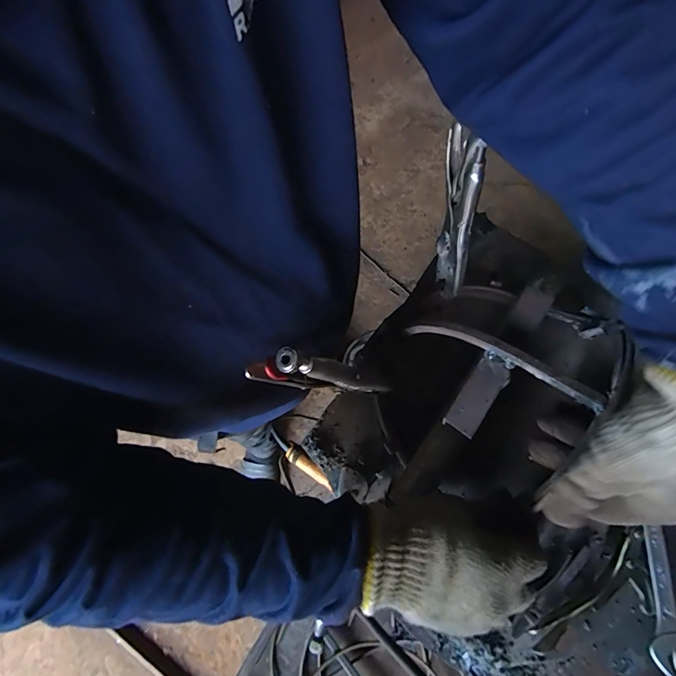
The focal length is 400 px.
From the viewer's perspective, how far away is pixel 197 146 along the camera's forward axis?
0.179 m

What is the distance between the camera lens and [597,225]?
0.230 meters

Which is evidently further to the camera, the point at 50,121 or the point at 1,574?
the point at 1,574

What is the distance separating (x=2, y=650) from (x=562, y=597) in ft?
4.611

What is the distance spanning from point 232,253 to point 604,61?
207 millimetres

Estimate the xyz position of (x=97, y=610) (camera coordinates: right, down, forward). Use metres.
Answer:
(-0.130, 0.148, 0.215)

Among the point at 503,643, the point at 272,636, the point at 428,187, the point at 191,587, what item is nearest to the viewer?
the point at 191,587

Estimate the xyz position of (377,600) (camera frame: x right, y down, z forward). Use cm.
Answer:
(2.8, 18.3, 27.7)

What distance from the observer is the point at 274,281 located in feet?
0.866

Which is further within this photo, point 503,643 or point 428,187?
point 428,187

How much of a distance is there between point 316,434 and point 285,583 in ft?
0.501

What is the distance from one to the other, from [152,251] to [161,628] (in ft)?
4.050

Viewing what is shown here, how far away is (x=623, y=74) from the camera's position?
7.04 inches

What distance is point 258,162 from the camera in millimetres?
198

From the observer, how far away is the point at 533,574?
0.277 meters

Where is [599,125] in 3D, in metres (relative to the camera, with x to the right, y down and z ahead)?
(0.132, -0.107, 0.200)

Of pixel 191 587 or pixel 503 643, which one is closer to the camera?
pixel 191 587

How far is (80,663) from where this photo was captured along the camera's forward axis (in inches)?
40.12

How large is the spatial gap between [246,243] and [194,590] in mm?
211

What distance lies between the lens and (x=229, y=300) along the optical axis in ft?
0.816

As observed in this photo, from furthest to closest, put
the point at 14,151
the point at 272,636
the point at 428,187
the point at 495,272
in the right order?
1. the point at 428,187
2. the point at 272,636
3. the point at 495,272
4. the point at 14,151

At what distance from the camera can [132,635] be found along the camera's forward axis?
1.029m

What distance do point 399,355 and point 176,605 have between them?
28.4 cm
